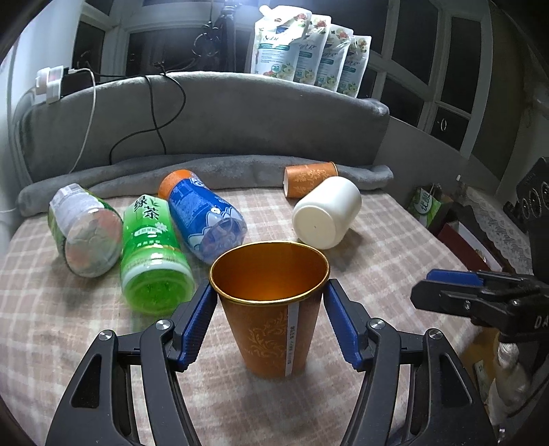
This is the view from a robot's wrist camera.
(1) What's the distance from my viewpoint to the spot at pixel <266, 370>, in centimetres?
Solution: It's about 12.4 cm away.
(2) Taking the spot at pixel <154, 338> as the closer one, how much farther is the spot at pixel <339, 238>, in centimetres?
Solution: Roughly 17.5 cm farther from the camera.
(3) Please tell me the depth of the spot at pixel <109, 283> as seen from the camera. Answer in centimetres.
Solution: The camera is 17.0 cm from the spot at pixel <109, 283>.
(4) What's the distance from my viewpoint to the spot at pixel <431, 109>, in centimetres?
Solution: Approximately 122.7 cm.
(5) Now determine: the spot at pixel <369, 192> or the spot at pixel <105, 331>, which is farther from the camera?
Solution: The spot at pixel <369, 192> sits farther back.
